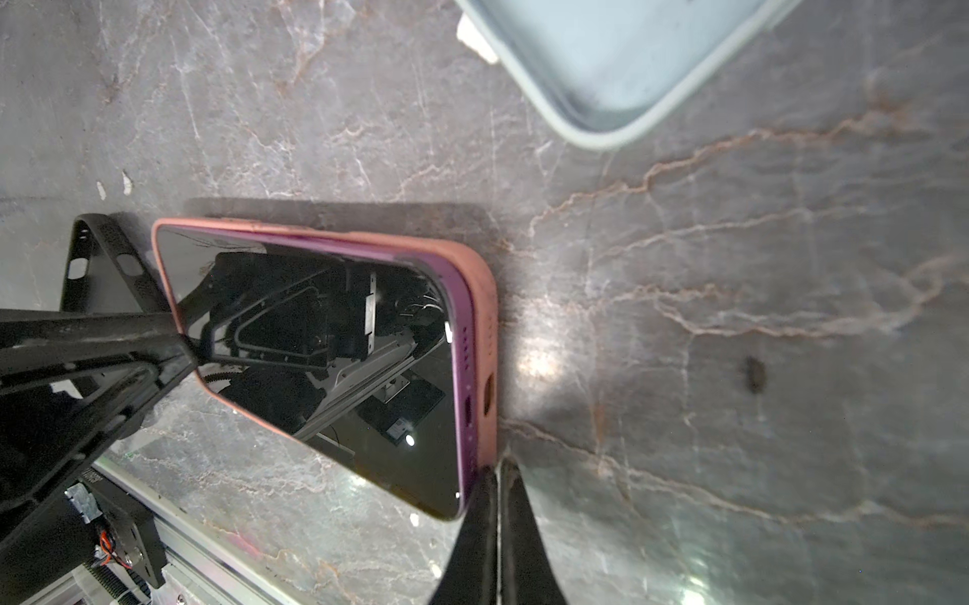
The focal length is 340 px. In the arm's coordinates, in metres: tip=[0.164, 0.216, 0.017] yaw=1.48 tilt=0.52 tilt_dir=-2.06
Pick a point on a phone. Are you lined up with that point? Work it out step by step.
Phone: pixel (341, 330)
Where the gripper would land: (507, 463)
Offset right in the image ≈ -0.045 m
Offset up in the image ≈ 0.037 m
Image right, in the arm's axes = (cos(yaw), sin(yaw)) = (cos(1.48), sin(1.48)) = (0.091, 0.996)
Image up, in the arm's axes = (-sin(yaw), cos(yaw)) = (-0.996, 0.091)
Move = offset right × image right + offset up × image up = -0.045 × (0.091, 0.996) + 0.037 × (-0.996, 0.091) = (-0.041, -0.041) m
New position = tip + move = (0.164, 0.216) + (-0.041, -0.041) = (0.123, 0.175) m
Distance to move = √((-0.041)² + (-0.041)²) = 0.058 m
Lined up (within 0.02 m)? 0.058 ≥ 0.02, so no
